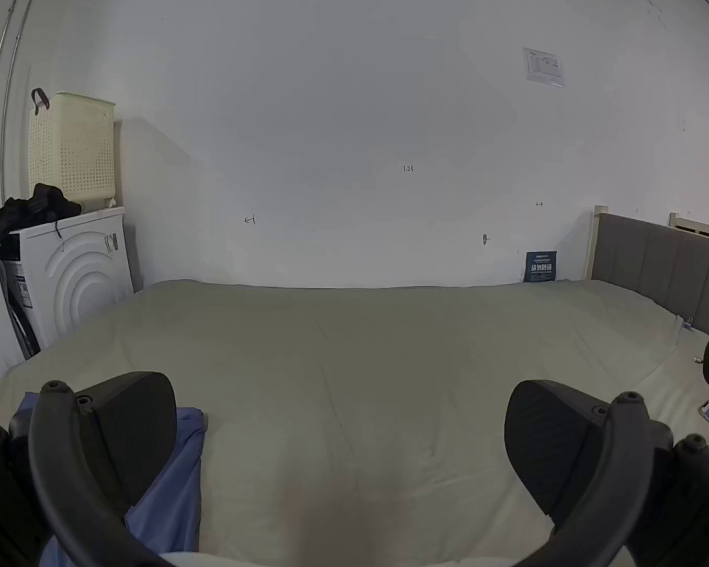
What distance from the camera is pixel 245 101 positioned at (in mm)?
985

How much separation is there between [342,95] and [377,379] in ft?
3.264

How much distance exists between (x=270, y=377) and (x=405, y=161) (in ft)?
2.941

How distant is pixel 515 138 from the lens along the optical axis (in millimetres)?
1024

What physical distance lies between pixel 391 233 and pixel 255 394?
81.4 cm

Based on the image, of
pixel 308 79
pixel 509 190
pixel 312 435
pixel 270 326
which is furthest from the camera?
pixel 509 190

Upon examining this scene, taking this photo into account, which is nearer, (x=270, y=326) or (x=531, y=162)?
(x=270, y=326)

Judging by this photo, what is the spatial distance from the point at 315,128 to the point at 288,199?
0.300 metres

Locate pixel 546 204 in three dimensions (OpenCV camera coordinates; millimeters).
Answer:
(857, -320, 1111)

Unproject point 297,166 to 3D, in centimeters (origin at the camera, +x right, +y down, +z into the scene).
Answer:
(-22.2, -45.1, 107.6)

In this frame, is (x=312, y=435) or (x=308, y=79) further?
(x=308, y=79)

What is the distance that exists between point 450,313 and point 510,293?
1.092ft

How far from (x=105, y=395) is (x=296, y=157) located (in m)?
1.145

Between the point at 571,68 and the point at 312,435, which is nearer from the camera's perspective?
the point at 312,435

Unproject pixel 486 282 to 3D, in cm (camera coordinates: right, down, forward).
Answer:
(57.9, 0.6, 122.6)

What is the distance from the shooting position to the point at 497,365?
2.064 ft

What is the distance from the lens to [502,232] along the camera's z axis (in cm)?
115.5

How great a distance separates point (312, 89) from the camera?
973 millimetres

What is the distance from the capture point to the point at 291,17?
859 millimetres

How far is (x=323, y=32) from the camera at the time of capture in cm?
88.8

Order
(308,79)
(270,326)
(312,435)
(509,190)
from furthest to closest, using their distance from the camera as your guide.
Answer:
1. (509,190)
2. (308,79)
3. (270,326)
4. (312,435)

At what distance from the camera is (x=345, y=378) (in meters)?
0.616

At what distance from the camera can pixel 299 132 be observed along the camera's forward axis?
3.381 feet
